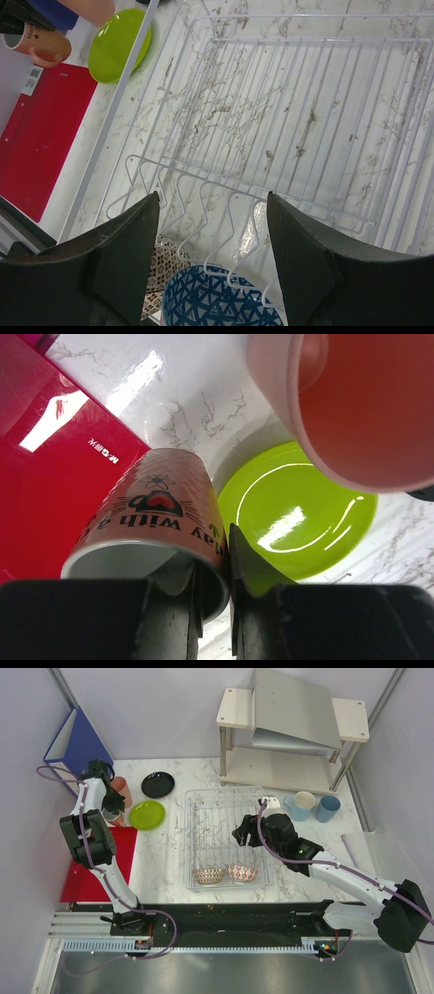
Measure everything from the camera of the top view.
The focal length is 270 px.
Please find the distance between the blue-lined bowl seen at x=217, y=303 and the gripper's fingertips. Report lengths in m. Approximately 0.179 m
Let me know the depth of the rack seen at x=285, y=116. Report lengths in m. Approximately 0.331 m
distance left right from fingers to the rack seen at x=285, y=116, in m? Right: 0.090 m
